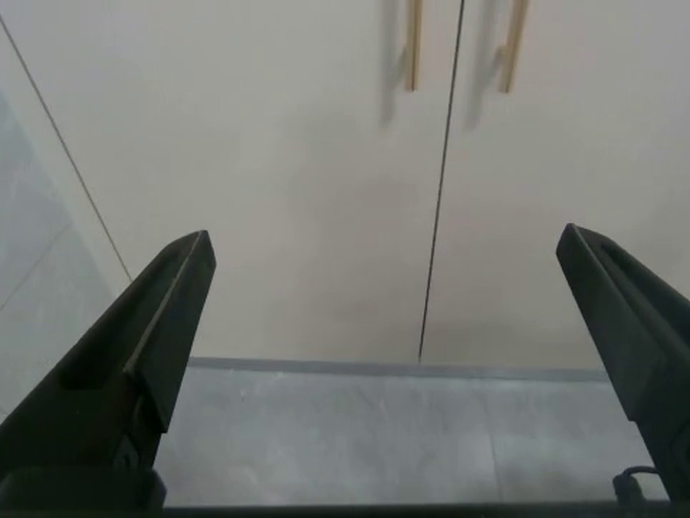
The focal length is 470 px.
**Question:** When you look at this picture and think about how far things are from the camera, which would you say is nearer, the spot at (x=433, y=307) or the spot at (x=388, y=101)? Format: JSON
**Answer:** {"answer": "spot at (x=388, y=101)"}

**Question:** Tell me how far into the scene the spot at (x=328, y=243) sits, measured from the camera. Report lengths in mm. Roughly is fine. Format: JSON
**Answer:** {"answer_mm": 525}

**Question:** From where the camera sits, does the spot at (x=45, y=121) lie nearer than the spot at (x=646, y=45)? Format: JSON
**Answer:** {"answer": false}

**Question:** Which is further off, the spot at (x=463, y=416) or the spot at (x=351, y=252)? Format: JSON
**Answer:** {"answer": "spot at (x=463, y=416)"}

